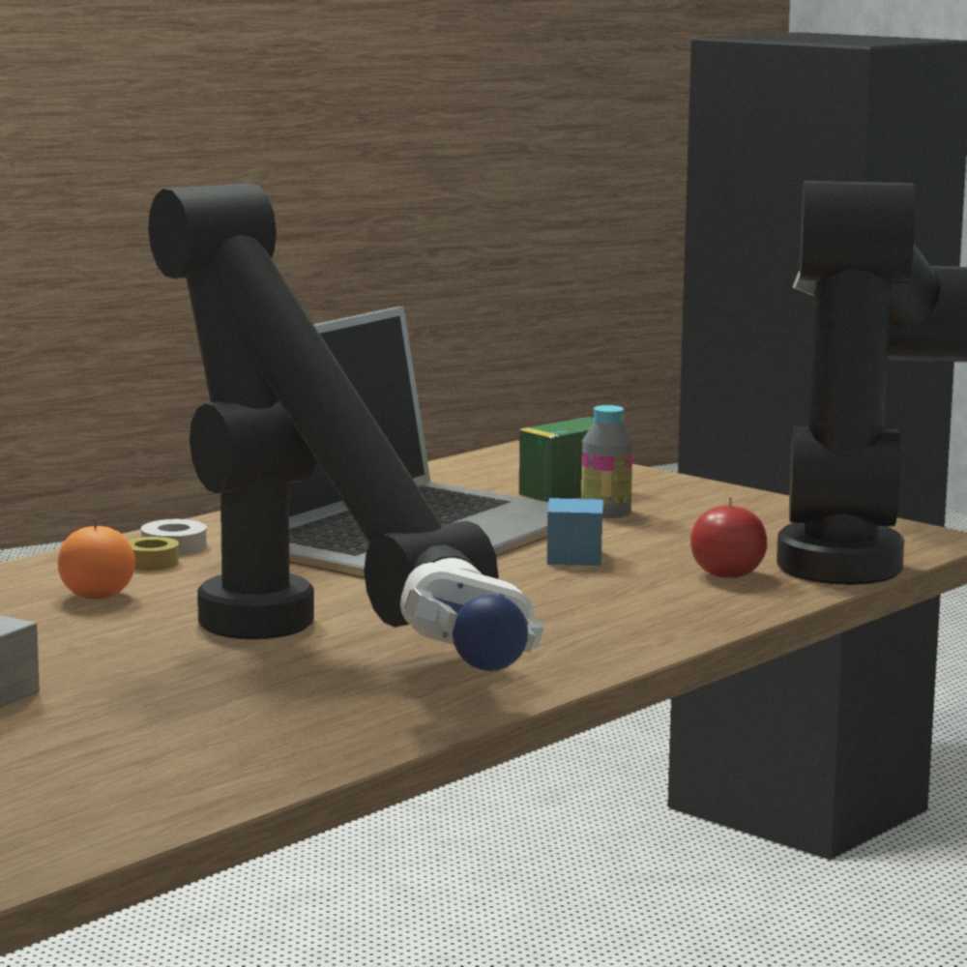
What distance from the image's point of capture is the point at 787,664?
3587mm

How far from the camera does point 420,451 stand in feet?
8.18

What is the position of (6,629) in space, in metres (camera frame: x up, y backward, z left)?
(-0.114, -1.822, 0.373)

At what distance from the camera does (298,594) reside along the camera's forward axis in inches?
78.94

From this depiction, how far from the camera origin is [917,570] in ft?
7.31

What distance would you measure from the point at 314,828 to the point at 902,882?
205.3 centimetres

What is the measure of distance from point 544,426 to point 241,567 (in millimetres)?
584

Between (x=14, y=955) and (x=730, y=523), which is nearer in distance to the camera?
(x=730, y=523)

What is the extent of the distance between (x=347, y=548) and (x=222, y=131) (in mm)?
3277

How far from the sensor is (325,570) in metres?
2.21

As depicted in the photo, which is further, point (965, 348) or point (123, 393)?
point (123, 393)

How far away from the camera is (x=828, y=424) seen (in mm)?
2167

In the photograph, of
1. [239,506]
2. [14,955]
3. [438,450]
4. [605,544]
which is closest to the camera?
[239,506]

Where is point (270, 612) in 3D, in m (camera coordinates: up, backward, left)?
(-0.110, -1.986, 0.181)

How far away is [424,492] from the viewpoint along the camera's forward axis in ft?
8.06

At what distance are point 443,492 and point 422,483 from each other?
48 millimetres

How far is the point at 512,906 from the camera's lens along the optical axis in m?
3.42
